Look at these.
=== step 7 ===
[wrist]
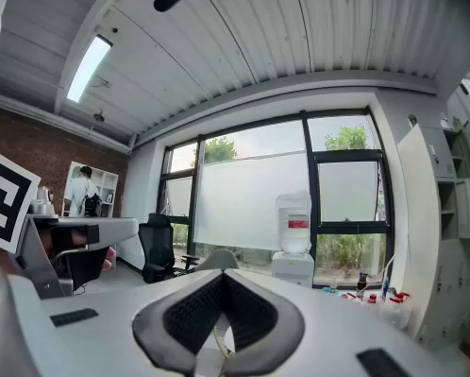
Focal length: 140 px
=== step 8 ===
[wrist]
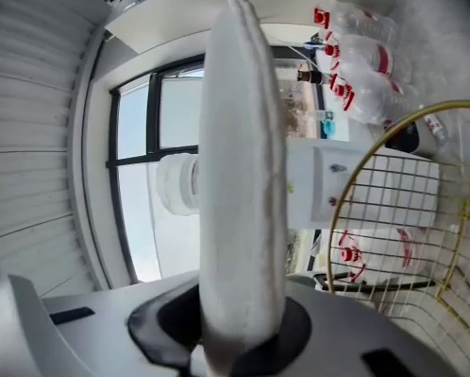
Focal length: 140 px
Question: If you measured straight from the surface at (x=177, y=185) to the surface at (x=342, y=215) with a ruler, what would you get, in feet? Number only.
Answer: 1.9

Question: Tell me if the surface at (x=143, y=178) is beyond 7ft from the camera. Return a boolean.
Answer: False

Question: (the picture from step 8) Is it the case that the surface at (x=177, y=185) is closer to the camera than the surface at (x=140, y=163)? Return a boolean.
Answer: True

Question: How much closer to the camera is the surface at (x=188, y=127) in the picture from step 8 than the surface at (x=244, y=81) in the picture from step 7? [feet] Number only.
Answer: 1.6

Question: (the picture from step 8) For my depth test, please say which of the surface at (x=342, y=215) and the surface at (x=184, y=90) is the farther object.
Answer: surface at (x=184, y=90)

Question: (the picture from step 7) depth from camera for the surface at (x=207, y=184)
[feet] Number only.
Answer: 7.1

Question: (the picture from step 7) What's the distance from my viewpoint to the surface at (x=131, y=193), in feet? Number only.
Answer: 8.3

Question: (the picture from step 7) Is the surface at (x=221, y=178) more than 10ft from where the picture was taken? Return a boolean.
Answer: False

